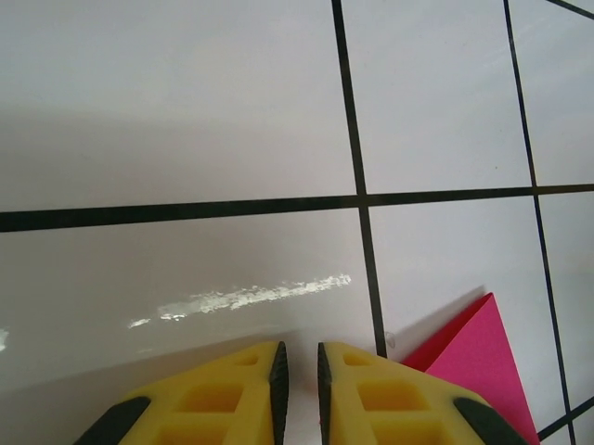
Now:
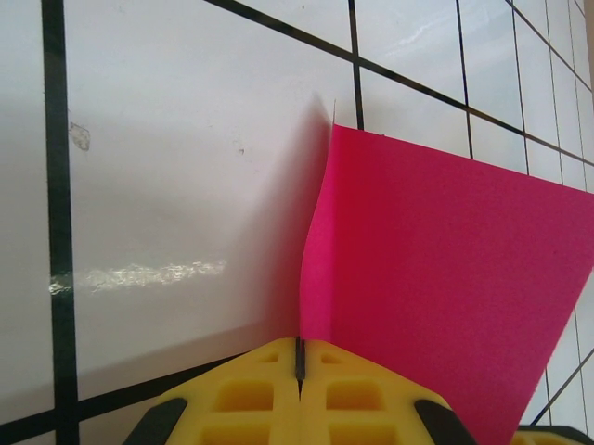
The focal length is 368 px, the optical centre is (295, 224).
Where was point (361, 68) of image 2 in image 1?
[539, 196]
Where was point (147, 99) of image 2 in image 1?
[417, 296]
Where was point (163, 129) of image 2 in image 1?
[428, 314]
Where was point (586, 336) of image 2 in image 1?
out of view
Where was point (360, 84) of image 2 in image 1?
[540, 211]
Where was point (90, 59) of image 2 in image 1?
[388, 283]
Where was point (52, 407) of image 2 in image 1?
out of view
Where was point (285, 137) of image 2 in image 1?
[495, 285]
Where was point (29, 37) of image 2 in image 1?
[362, 284]
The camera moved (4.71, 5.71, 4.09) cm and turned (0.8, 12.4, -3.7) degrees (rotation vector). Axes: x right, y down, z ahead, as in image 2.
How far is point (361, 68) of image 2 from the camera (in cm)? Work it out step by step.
In image 1: (539, 196)
Lens distortion: small
With the camera's turn undone = (539, 196) rotated by (-0.8, -12.4, 3.7) degrees = (438, 216)
Parallax in y = 216 − 68 = 148 px
Pixels from centre = 216 − 224 = -8 px
Depth = (focal length × move down − pixels from centre × move ahead) ÷ parallax = (368 × 5.71 − (-8) × 4.09) ÷ 148 = (2101.28 − (-32.72)) ÷ 148 = 2134 ÷ 148 = 14.4 cm
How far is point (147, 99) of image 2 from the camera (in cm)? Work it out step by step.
In image 1: (417, 296)
Lens distortion: small
With the camera's turn undone = (417, 296) rotated by (-0.8, -12.4, 3.7) degrees = (329, 303)
Parallax in y = 303 − 99 = 204 px
Pixels from centre = 303 − 224 = 79 px
Depth = (focal length × move down − pixels from centre × move ahead) ÷ parallax = (368 × 5.71 − 79 × 4.09) ÷ 204 = (2101.28 − 323.11) ÷ 204 = 1778.17 ÷ 204 = 8.7 cm
